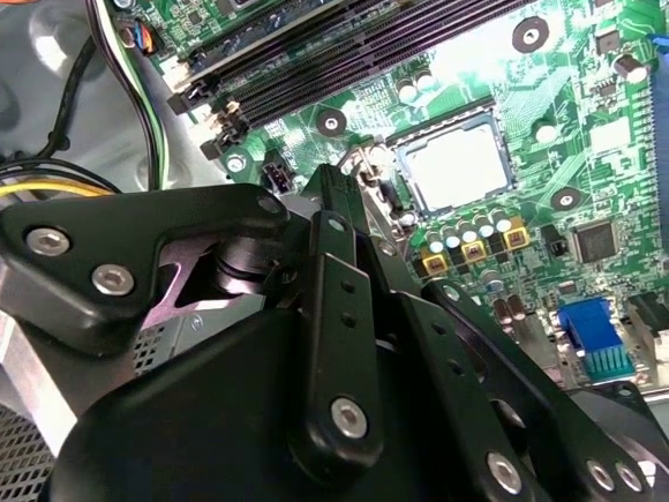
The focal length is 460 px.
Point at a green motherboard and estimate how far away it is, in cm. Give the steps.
Position in the image: (516, 124)
Endpoints: (228, 173), (656, 173)
Size in pixels = 656 - 228 = 428 px
Real size: about 17.8 cm
Distance from the camera = focal length * real size / size in pixels = 460 * 17.8 / 428 = 19.1 cm
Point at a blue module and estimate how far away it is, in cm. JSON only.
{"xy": [585, 320], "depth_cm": 22.4}
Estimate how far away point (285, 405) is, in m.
0.068
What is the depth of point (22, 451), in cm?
14.0
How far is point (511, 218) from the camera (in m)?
0.201
